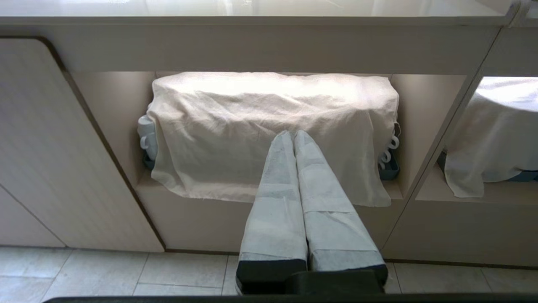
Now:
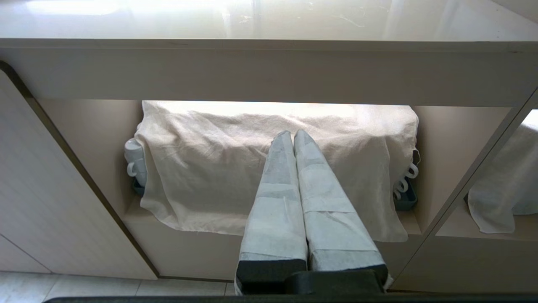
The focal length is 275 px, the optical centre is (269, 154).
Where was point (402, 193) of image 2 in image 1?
[385, 164]
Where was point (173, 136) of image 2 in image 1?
[181, 113]
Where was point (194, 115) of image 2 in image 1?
[200, 95]
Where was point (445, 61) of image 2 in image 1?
[409, 33]
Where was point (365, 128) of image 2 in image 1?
[351, 103]
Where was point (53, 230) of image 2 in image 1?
[72, 201]
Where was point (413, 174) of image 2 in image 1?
[395, 145]
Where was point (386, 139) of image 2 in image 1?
[370, 112]
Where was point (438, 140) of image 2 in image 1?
[415, 112]
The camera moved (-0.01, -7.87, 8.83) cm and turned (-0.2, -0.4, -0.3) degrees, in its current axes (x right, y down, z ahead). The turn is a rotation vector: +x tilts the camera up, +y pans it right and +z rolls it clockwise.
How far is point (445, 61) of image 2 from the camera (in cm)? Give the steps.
Match in image 1: (409, 33)
Lens distortion: small
With the camera's turn undone = (409, 33) rotated by (0.2, 0.4, 0.3) degrees = (412, 32)
Parallax in x = 412 - 445 = -33 px
Pixels from centre = 412 - 269 = 143 px
Depth = (focal length · move right - pixels from centre · move ahead) / parallax = (275 · (-0.01) - 143 · 8.83) / (-33) = (-2.75 - 1262.69) / (-33) = -1265.44 / (-33) = 38.3 cm
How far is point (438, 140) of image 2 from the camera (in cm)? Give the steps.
Match in image 1: (415, 112)
Lens distortion: small
With the camera's turn undone = (415, 112) rotated by (0.2, 0.4, 0.3) degrees = (418, 112)
Parallax in y = 112 - 140 = -28 px
Pixels from centre = 112 - 154 = -42 px
Depth = (focal length · move down - pixels from centre · move ahead) / parallax = (275 · (-7.87) - (-42) · 8.83) / (-28) = (-2164.25 - (-370.86)) / (-28) = -1793.39 / (-28) = 64.0 cm
